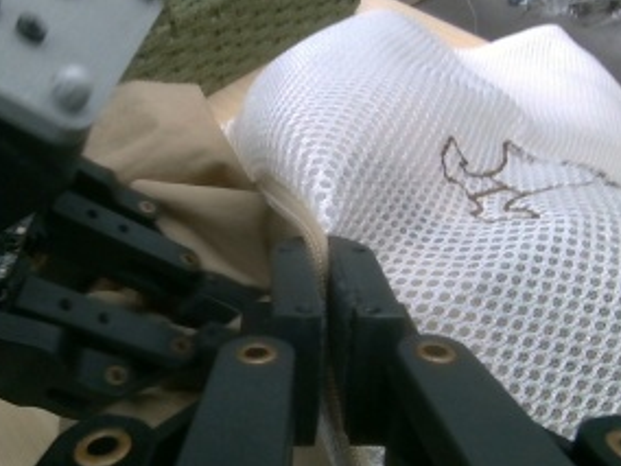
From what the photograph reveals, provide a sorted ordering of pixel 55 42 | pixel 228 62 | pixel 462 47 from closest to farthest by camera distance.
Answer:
pixel 55 42 → pixel 228 62 → pixel 462 47

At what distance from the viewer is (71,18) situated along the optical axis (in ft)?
0.20

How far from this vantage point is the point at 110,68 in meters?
0.06

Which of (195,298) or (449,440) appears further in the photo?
(195,298)

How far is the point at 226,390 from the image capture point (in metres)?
0.07

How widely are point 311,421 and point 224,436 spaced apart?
3.5 centimetres

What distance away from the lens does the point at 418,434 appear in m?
0.07

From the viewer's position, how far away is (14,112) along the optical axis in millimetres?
53

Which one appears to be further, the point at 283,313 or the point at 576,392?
the point at 576,392

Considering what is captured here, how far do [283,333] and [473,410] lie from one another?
3.8cm

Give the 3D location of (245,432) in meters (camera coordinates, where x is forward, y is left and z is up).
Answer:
(0.065, 0.009, -0.028)

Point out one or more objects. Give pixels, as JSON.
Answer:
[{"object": "mesh bag", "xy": [519, 200]}, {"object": "beige cloth", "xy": [160, 145]}]

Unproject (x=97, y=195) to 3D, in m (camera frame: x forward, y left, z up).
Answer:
(0.151, 0.070, 0.012)

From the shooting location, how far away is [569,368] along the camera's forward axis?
14.3 centimetres

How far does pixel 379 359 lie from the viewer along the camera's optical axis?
9.4 centimetres

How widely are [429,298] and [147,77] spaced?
0.870ft

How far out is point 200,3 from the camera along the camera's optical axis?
0.33 metres

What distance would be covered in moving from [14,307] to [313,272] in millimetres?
63
